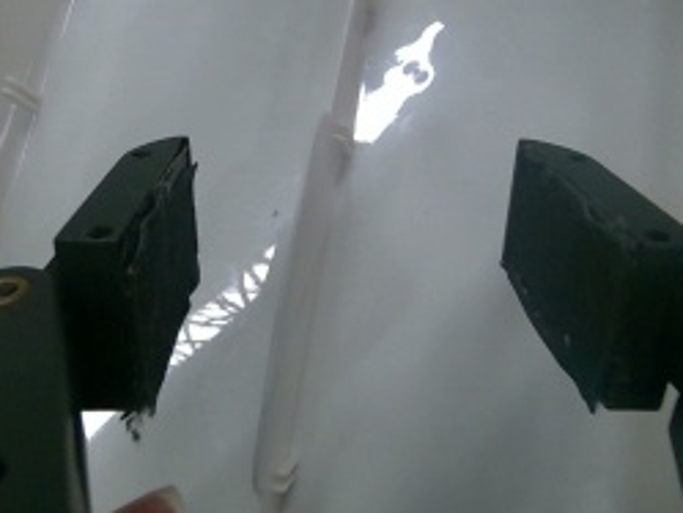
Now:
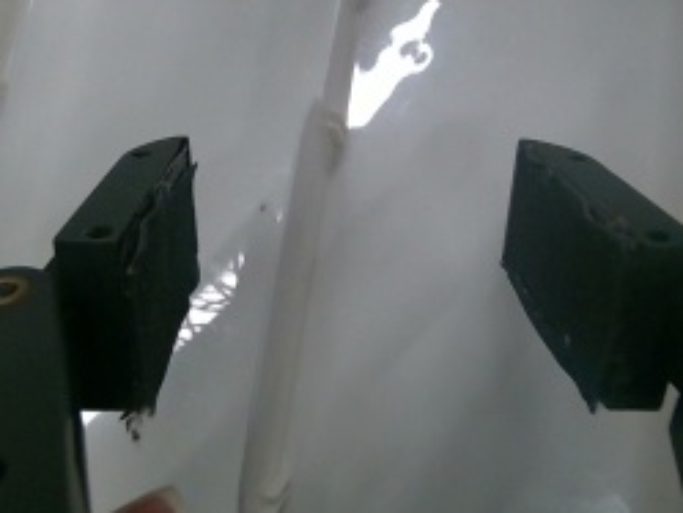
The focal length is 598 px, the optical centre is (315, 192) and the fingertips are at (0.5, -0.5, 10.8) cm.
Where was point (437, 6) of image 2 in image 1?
[439, 29]
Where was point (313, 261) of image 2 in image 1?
[319, 262]
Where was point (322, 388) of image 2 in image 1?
[328, 388]
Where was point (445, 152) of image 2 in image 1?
[445, 164]
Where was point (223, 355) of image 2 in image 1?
[237, 353]
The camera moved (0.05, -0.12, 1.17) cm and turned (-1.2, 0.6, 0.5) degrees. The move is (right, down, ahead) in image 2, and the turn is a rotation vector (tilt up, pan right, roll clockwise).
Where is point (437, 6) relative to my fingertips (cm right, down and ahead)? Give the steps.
In image 1: (439, 29)
Lens distortion: small
Corrected for the turn = (439, 29) rotated by (1.2, -0.6, -0.5) degrees = (432, 15)
Shift in y = 15 - 6 = 9 px, too small to triangulate
Depth ≈ 13.5 cm
Right of the camera = (x - centre x) · depth / focal length = (437 - 315) · 13.5 / 598 = 2.8 cm
Down from the camera = (y - centre y) · depth / focal length = (6 - 192) · 13.5 / 598 = -4.2 cm
From the fingertips = (right, down, depth) - fingertips = (2.8, -4.2, 13.5) - (0.5, -0.5, 10.8) = (2.3, -3.7, 2.7) cm
Between the fingers? no
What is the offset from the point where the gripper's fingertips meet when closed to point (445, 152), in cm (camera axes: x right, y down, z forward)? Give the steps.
In image 1: (445, 164)
Lens distortion: small
Corrected for the turn = (445, 164) rotated by (1.2, -0.6, -0.5) degrees = (438, 150)
Shift in x = 438 - 445 = -7 px, too small to triangulate
Depth ≈ 12.9 cm
Right of the camera = (x - centre x) · depth / focal length = (445 - 315) · 12.9 / 598 = 2.8 cm
Down from the camera = (y - centre y) · depth / focal length = (152 - 192) · 12.9 / 598 = -0.9 cm
From the fingertips = (right, down, depth) - fingertips = (2.8, -0.9, 12.9) - (0.5, -0.5, 10.8) = (2.3, -0.4, 2.1) cm
Between the fingers? no
